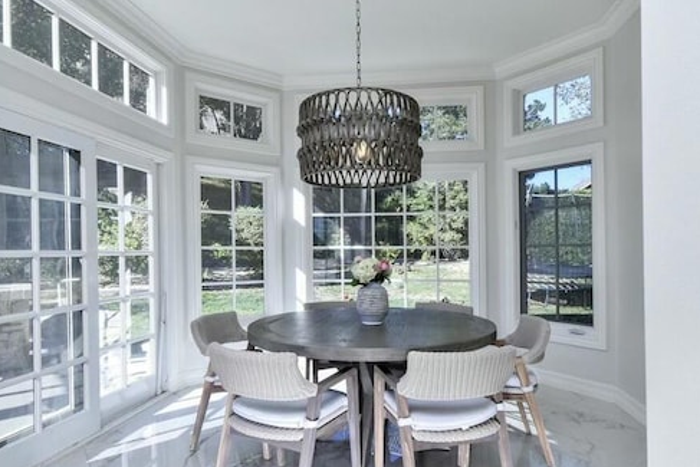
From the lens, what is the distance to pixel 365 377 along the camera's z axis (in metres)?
2.50

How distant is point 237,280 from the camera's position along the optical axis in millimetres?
4174

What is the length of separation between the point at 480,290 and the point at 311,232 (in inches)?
69.3

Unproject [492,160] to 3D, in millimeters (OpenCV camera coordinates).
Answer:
(1368, -700, 4261)

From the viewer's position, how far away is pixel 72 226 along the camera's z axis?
2.70 metres

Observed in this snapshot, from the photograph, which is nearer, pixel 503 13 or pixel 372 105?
pixel 372 105

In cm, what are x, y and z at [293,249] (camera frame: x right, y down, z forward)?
(-57, 16, 436)

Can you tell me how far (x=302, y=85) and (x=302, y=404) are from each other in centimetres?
331

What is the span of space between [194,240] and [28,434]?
75.3 inches

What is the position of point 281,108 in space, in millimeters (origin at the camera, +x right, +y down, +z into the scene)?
(-697, -1251, 4409)

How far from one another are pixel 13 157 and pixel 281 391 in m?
1.95

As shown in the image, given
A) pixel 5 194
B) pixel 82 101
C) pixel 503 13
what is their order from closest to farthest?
pixel 5 194
pixel 82 101
pixel 503 13

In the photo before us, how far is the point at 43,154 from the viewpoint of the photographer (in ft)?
8.23

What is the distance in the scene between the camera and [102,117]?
2964 mm

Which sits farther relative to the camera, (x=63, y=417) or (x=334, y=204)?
(x=334, y=204)

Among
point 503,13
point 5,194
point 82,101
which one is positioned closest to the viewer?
point 5,194

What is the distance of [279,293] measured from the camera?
4.32 m

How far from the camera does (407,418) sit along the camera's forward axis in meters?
1.87

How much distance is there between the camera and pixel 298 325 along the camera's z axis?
2.60 meters

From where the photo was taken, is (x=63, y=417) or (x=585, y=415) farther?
(x=585, y=415)

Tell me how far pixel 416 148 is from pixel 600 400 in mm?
2530

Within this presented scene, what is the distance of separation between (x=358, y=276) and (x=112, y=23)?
2474 mm

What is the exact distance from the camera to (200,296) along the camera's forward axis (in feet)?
12.9
